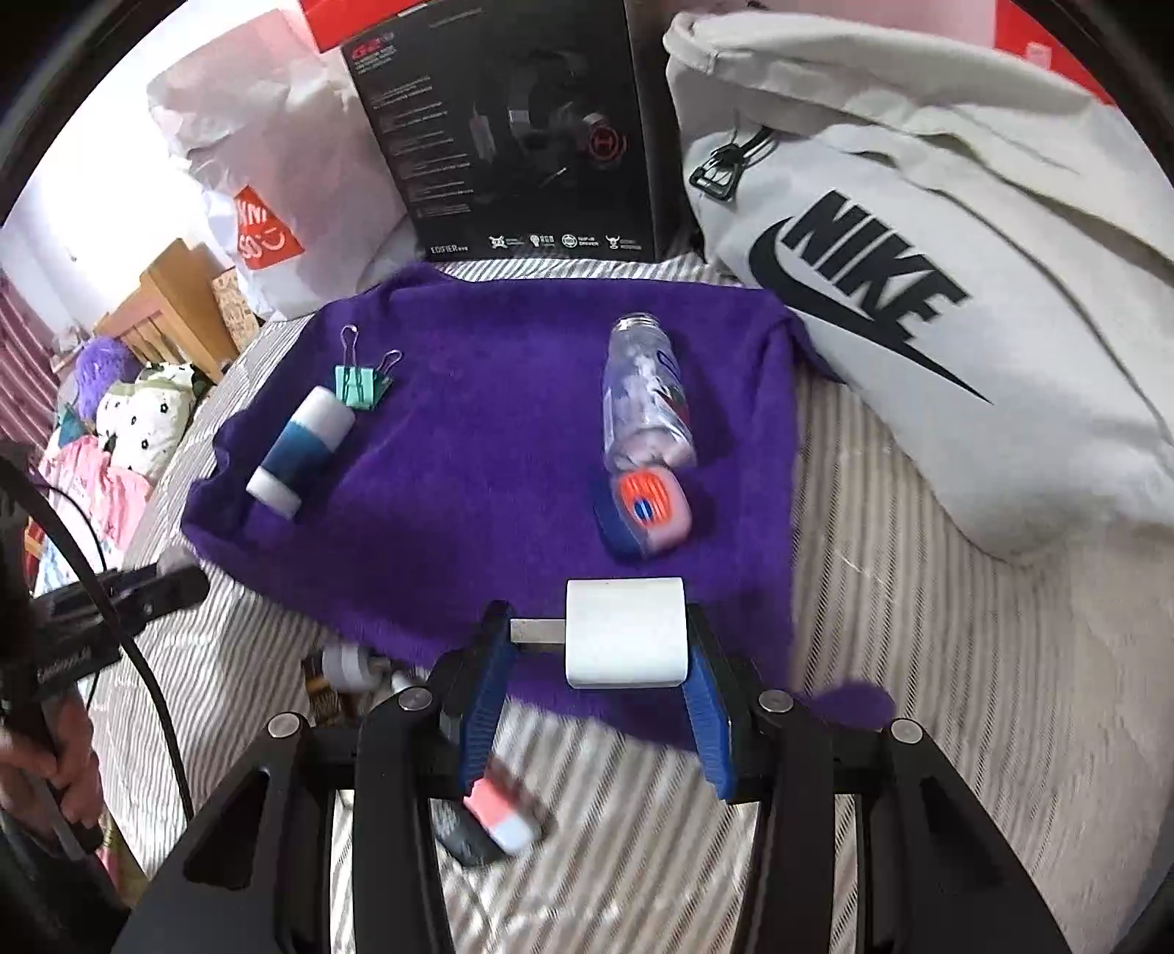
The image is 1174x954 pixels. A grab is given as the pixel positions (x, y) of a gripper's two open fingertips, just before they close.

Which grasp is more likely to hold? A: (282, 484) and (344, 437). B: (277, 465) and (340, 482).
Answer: B

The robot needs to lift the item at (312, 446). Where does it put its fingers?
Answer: [[264, 515], [358, 405]]

